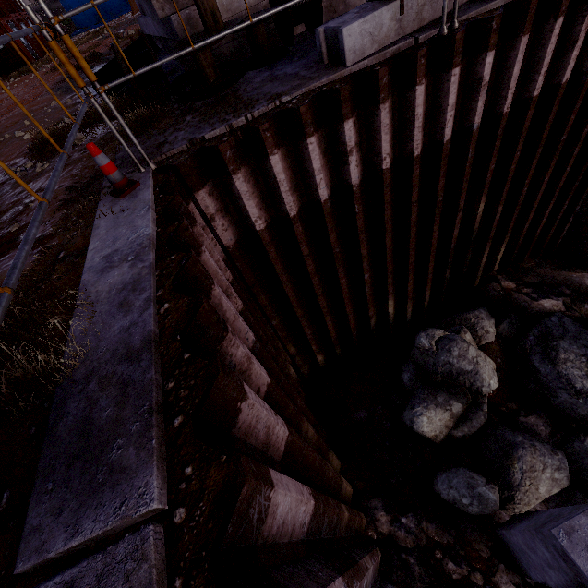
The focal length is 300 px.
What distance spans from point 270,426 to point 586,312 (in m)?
8.64

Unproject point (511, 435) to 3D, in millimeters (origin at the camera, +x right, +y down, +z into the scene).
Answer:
(3794, 2463, 5152)

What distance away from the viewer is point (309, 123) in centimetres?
343

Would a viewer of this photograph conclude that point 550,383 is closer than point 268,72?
No

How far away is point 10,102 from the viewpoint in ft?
36.9

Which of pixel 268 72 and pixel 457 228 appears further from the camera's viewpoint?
pixel 457 228

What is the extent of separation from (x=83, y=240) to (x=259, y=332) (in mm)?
2103

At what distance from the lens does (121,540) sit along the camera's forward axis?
3.65 feet

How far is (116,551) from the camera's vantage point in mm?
1094

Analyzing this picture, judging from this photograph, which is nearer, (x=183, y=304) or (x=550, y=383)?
(x=183, y=304)

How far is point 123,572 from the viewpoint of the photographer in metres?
1.05

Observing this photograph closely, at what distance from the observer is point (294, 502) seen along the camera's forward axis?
5.55 feet

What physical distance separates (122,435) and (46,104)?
34.6ft

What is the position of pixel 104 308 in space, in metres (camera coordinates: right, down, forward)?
(-1.28, 0.10, 2.00)

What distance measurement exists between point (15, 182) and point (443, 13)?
20.6 feet

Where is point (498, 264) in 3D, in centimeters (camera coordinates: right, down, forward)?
(534, -77, 772)

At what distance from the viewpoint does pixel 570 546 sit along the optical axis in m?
2.93

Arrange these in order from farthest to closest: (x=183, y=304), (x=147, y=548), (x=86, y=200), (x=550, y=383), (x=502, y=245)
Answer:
(x=502, y=245) > (x=550, y=383) > (x=86, y=200) > (x=183, y=304) > (x=147, y=548)

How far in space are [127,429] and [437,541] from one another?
600 cm

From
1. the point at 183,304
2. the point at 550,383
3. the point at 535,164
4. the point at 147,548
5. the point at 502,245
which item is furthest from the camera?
the point at 502,245

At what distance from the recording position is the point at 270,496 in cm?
136

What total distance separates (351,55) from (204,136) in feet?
6.61

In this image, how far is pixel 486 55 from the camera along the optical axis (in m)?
3.68
